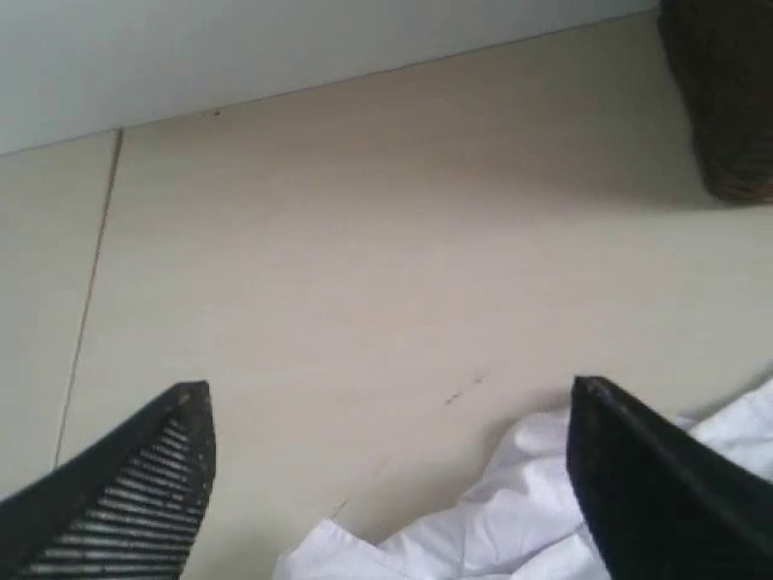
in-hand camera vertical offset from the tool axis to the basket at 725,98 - up: 30 millimeters
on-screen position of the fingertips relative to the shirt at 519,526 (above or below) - above
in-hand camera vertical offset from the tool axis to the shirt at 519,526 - down: 230 millimeters
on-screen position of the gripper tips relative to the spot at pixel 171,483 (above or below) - above
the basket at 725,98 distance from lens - 443 millimeters
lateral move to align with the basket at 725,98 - right: 249 millimeters
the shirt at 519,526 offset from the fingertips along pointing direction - 210 millimeters
